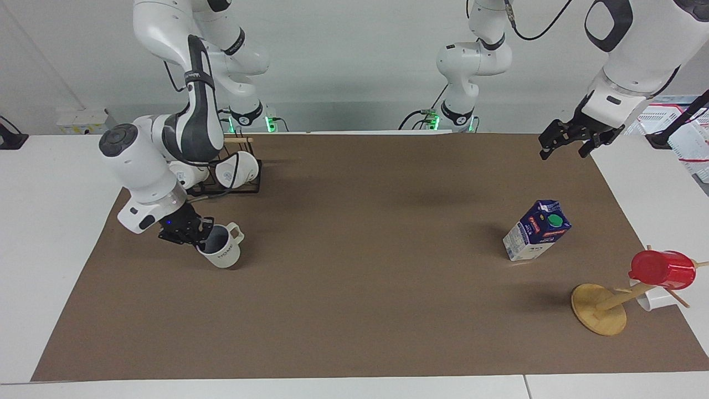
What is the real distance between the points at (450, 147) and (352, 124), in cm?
93.5
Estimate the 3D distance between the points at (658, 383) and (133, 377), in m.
1.210
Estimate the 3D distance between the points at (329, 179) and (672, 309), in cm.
101.2
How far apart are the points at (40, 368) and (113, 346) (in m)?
0.156
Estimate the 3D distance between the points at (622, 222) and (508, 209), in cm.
34.8
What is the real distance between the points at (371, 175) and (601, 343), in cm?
76.0
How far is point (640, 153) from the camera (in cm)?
122.6
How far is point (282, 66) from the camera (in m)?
1.698
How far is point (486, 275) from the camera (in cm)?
93.1
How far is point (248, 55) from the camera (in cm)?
107.4
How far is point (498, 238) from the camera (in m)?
0.995
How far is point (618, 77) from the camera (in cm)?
55.2
